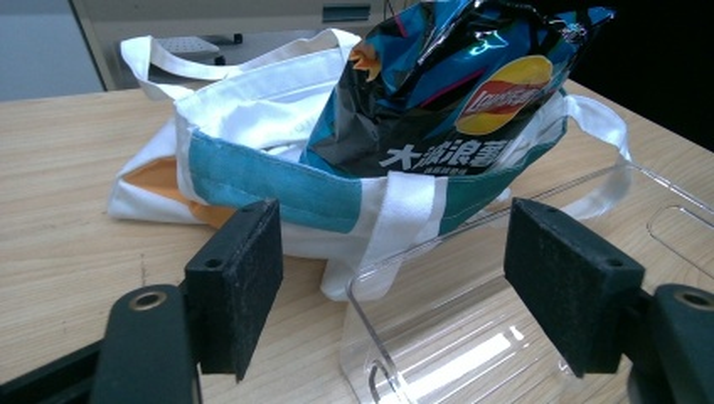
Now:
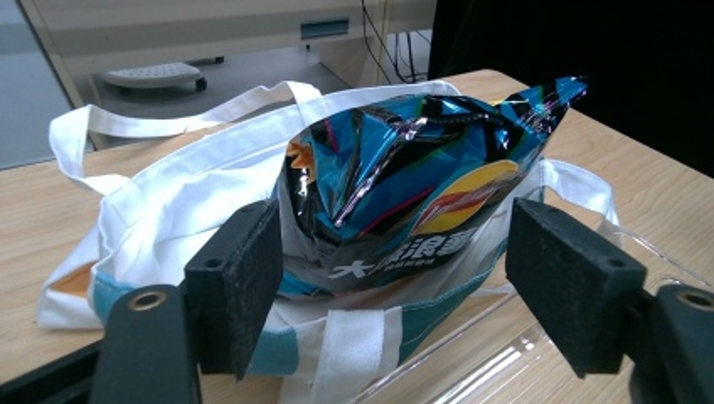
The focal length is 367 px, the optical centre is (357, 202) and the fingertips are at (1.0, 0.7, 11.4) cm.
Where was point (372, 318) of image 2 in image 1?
[426, 182]
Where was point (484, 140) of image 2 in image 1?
[529, 34]
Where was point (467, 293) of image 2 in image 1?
[500, 183]
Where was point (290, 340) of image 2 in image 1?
[355, 189]
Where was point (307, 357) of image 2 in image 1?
[367, 210]
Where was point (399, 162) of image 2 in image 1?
[460, 40]
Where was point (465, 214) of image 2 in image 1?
[500, 121]
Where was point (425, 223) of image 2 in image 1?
[469, 113]
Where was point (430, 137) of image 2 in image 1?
[488, 19]
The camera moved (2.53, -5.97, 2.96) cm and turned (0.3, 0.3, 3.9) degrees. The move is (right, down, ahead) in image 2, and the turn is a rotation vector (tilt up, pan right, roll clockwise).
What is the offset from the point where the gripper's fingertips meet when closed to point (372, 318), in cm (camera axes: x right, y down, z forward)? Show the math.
In image 1: (426, 182)
Lens distortion: small
With the camera's turn undone = (426, 182) rotated by (-0.3, -0.3, -3.9) degrees = (423, 179)
Disparity in y = 179 - 318 = -139 px
Pixels from centre = 179 - 202 = -23 px
Depth = (focal length · move down - pixels from centre · move ahead) / disparity = (367 · (-5.97) - (-23) · 2.96) / (-139) = (-2190.99 - (-68.08)) / (-139) = -2122.91 / (-139) = 15.3 cm
Right of the camera = (x - centre x) · depth / focal length = (372 - 357) · 15.3 / 367 = 0.6 cm
Down from the camera = (y - centre y) · depth / focal length = (318 - 202) · 15.3 / 367 = 4.8 cm
From the fingertips = (right, down, depth) - fingertips = (0.6, 4.8, 15.3) - (1.0, 0.7, 11.4) = (-0.4, 4.1, 3.9) cm
Is that point where the fingertips would close? no
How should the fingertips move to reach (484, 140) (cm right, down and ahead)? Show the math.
In image 1: (529, 34)
Lens distortion: small
With the camera's turn undone = (529, 34) rotated by (-0.3, -0.3, -3.9) degrees = (515, 26)
Disparity in y = 26 - 140 = -114 px
Pixels from centre = 26 - 202 = -176 px
Depth = (focal length · move down - pixels from centre · move ahead) / disparity = (367 · (-5.97) - (-176) · 2.96) / (-114) = (-2190.99 - (-520.96)) / (-114) = -1670.03 / (-114) = 14.6 cm
Right of the camera = (x - centre x) · depth / focal length = (484 - 357) · 14.6 / 367 = 5.1 cm
Down from the camera = (y - centre y) · depth / focal length = (140 - 202) · 14.6 / 367 = -2.5 cm
From the fingertips = (right, down, depth) - fingertips = (5.1, -2.5, 14.6) - (1.0, 0.7, 11.4) = (4.1, -3.2, 3.2) cm
Is that point where the fingertips would close? no
